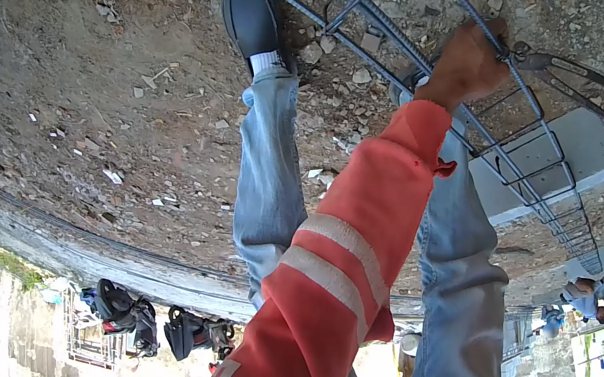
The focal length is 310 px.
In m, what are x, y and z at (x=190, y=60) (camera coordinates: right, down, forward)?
(-0.260, -0.274, 0.613)

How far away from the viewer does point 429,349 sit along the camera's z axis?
352mm

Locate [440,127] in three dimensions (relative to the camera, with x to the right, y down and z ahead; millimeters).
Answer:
(128, -57, 262)

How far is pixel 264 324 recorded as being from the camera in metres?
0.20

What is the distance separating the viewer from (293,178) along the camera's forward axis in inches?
19.04

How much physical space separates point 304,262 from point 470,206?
0.31 meters

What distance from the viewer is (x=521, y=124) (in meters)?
0.67

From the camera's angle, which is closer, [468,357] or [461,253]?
[468,357]

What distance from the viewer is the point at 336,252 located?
0.678ft

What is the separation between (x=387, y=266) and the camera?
0.24m

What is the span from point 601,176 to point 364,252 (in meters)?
0.73

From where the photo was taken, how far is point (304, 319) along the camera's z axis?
0.596ft

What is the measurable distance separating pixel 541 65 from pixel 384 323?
13.08 inches

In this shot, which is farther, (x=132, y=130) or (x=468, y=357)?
(x=132, y=130)

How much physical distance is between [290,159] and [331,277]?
1.033 feet

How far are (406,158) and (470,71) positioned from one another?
13.8 centimetres

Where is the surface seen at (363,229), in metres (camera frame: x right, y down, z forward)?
(0.044, 0.030, 0.220)

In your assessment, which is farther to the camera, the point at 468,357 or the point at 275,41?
the point at 275,41

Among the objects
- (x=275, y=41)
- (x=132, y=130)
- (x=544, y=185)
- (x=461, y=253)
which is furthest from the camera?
(x=132, y=130)

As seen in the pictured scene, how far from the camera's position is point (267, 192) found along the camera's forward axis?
1.512ft

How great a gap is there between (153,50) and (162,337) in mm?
7528

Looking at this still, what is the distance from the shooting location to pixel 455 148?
0.45 metres

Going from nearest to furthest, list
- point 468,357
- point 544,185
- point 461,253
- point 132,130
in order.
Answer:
point 468,357 < point 461,253 < point 544,185 < point 132,130
